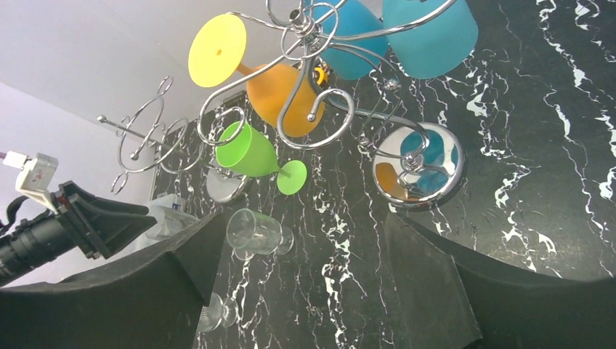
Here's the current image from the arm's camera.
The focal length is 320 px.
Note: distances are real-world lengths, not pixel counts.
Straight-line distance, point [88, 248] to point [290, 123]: 33.2 centimetres.
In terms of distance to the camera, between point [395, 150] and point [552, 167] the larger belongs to point [395, 150].
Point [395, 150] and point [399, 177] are 4.8 centimetres apart.
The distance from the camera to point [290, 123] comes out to 38.0 centimetres.
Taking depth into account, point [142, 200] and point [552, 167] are 105.0 centimetres apart.
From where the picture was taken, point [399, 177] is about 49.8 centimetres away.
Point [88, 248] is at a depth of 43.2 centimetres.
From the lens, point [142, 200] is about 100.9 centimetres away.
